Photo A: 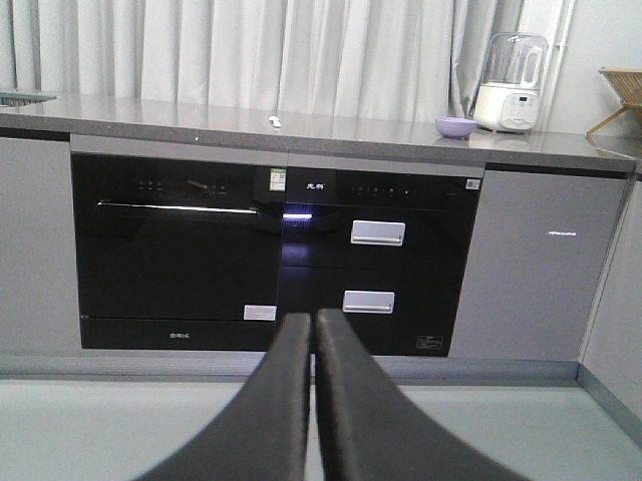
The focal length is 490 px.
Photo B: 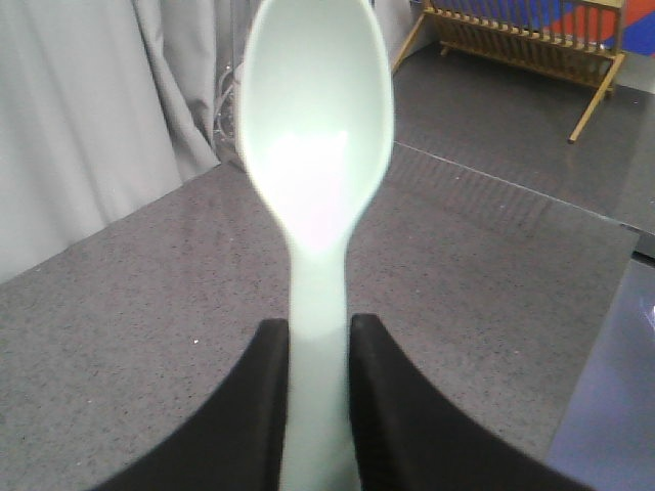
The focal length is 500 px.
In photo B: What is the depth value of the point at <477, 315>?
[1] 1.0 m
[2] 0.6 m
[2]
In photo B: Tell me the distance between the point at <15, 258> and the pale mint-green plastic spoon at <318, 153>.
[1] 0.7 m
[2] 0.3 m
[1]
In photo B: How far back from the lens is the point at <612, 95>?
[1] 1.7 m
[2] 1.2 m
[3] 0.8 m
[2]
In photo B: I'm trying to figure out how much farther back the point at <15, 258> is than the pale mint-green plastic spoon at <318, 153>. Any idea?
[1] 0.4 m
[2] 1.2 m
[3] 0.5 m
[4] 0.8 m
[3]
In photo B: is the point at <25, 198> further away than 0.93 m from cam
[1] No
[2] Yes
[1]
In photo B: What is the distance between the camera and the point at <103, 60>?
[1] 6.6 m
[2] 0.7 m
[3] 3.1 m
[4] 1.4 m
[2]
